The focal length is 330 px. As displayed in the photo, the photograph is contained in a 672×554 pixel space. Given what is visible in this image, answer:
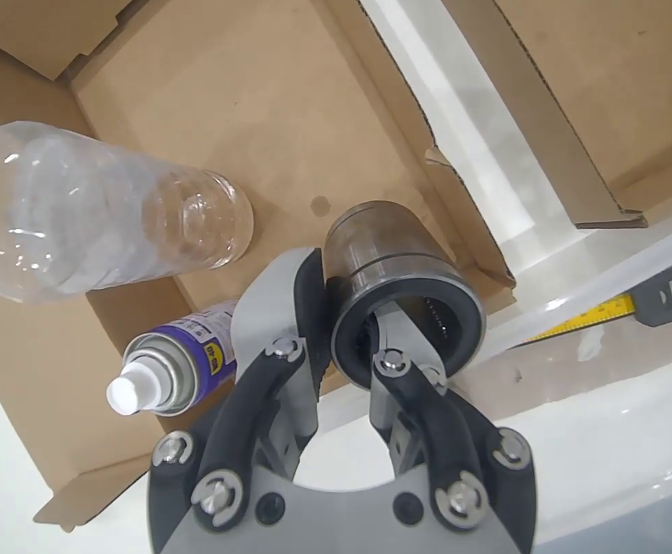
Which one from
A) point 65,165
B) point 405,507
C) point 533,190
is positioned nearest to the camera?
point 405,507

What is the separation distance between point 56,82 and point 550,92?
34.4 centimetres

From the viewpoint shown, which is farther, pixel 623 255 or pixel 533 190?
pixel 533 190

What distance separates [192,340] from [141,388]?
0.097ft

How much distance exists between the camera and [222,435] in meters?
0.073

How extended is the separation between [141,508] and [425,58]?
0.450m

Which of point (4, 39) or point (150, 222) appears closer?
point (150, 222)

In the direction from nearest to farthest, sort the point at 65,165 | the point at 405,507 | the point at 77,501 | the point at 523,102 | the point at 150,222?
the point at 405,507
the point at 65,165
the point at 150,222
the point at 523,102
the point at 77,501

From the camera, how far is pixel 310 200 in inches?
8.88

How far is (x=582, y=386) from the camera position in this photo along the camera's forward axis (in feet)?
0.670

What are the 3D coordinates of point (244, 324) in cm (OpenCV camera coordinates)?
(-2.9, 1.5, 10.6)

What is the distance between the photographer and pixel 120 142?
9.94 inches

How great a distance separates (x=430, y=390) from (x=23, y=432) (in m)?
0.445

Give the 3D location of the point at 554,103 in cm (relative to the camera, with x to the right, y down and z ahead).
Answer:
(9.1, -7.2, 13.1)

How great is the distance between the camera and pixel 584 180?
5.75 inches

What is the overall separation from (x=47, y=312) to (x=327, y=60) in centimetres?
26.4

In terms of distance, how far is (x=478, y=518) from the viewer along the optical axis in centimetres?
5.6

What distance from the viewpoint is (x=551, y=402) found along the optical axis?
0.691 feet

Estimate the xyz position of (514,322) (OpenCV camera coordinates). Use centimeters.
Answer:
(6.5, 1.7, 11.8)

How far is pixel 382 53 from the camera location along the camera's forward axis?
0.150 metres

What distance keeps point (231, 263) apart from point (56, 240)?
5.47 inches

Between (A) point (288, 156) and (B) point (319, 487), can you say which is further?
(B) point (319, 487)

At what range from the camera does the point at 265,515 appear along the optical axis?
61 mm
